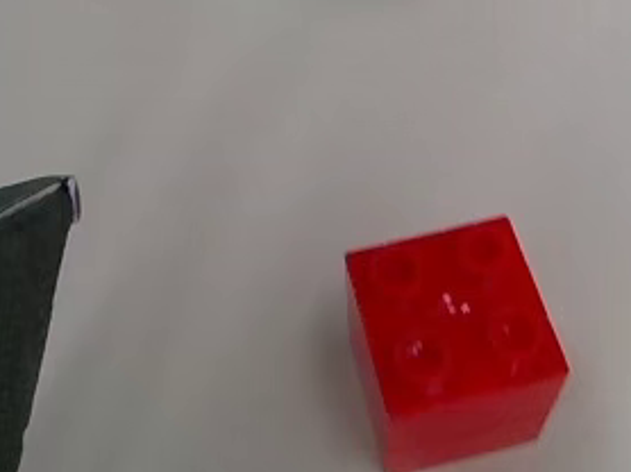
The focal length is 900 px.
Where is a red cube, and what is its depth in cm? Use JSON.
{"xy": [455, 346], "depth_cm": 14.8}
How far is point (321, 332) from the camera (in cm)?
18.7
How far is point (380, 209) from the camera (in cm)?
20.4
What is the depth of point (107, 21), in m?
0.25
